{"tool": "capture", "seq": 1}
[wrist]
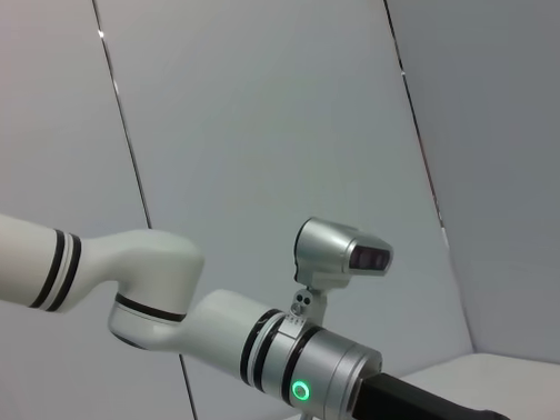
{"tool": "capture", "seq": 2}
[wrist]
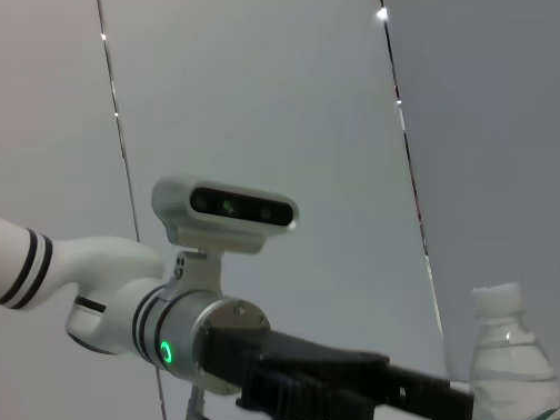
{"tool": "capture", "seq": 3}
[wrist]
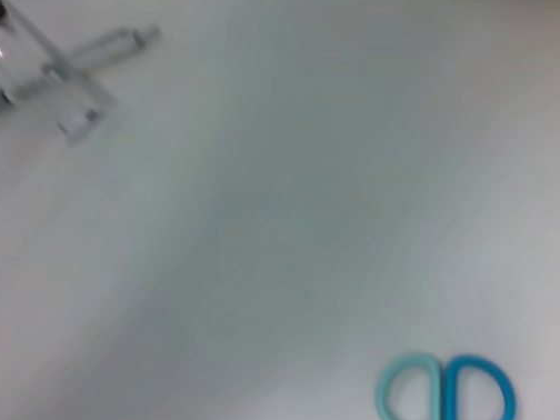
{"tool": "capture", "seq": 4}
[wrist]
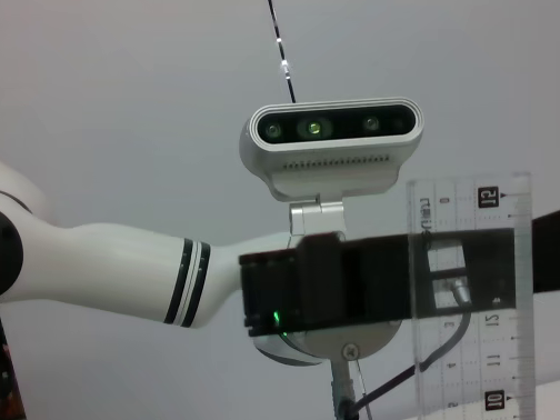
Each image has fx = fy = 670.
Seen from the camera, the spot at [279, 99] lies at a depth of 793 millimetres.
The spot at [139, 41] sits 790 millimetres from the camera.
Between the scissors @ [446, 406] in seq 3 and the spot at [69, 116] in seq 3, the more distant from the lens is the spot at [69, 116] in seq 3.
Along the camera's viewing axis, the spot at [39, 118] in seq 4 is 790 millimetres out.
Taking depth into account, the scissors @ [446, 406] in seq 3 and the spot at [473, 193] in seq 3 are 87 millimetres apart.
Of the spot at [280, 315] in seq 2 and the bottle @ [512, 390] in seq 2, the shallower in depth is the bottle @ [512, 390] in seq 2.
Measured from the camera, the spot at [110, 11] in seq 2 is 868 millimetres away.
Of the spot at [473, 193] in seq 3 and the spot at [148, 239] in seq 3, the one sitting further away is the spot at [148, 239] in seq 3.
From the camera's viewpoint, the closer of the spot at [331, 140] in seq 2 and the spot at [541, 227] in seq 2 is the spot at [541, 227] in seq 2.
